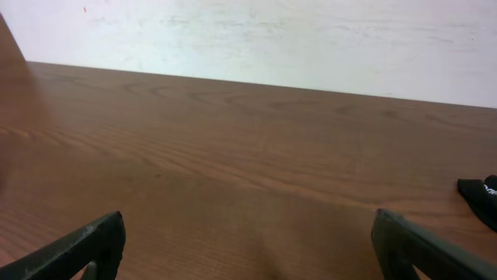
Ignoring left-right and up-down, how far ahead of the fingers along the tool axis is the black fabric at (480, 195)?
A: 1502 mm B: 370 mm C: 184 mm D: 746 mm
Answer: C
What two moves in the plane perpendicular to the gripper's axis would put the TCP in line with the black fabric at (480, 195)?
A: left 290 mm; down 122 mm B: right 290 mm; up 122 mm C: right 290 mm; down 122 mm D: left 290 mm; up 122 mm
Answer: C
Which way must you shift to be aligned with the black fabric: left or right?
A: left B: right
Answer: B
